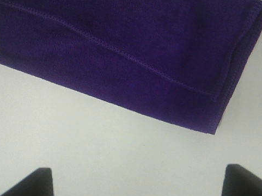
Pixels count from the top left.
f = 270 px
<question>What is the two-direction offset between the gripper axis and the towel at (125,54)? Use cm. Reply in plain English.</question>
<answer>To aim the arm at the towel at (125,54), jog it 0.6 centimeters left and 3.6 centimeters up.</answer>
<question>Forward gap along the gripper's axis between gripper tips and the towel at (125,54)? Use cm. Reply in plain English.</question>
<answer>Along the tool axis, the towel at (125,54) sits beyond the tool tip by 14.5 centimeters.</answer>
